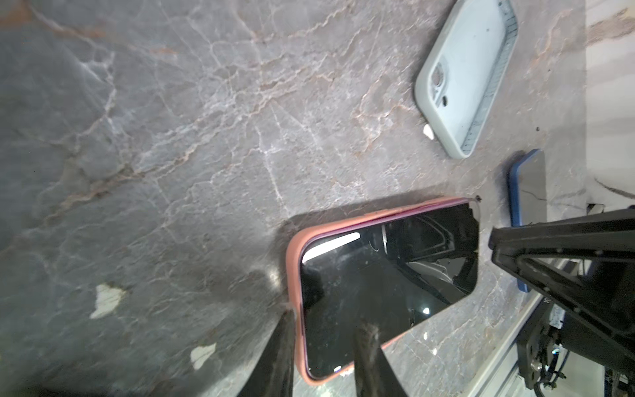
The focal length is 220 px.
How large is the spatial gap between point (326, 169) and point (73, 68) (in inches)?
3.86

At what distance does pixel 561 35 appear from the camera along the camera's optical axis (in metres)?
0.293

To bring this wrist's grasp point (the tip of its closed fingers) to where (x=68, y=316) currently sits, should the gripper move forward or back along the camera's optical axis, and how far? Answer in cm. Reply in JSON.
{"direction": "back", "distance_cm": 2.2}

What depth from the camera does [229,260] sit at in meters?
0.097

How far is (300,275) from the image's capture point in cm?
9.8

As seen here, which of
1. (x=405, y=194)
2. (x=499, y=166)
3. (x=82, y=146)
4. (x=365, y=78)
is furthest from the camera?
(x=499, y=166)

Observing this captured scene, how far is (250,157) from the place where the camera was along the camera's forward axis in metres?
0.099

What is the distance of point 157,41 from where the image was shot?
0.263 feet

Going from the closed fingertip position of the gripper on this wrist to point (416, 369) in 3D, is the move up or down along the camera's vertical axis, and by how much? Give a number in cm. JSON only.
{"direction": "down", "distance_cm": 7.3}

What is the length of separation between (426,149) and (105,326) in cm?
18.8

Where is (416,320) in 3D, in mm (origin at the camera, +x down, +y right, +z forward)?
(74, 57, 140)

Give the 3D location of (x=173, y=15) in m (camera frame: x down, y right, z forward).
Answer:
(-0.063, -0.056, 0.082)

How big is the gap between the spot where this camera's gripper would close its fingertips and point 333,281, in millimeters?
19

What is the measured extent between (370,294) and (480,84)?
0.191m

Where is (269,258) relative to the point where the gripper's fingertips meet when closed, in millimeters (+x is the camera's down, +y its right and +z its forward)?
(-23, -26, 12)

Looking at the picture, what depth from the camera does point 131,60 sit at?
3.03 inches

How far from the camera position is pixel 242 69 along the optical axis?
0.096 metres

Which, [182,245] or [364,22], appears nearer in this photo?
[182,245]

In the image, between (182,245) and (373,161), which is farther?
(373,161)

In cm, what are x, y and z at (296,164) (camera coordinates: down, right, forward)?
(-1.4, -1.4, 11.1)

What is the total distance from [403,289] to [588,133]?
1.623 ft

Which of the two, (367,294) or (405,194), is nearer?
(367,294)

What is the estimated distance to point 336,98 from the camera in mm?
121

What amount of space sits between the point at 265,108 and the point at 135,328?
9.5 centimetres

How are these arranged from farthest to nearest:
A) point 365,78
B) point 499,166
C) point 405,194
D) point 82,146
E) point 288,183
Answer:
point 499,166 → point 405,194 → point 365,78 → point 288,183 → point 82,146

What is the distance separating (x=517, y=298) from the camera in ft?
0.846

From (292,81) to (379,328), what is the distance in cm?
13.0
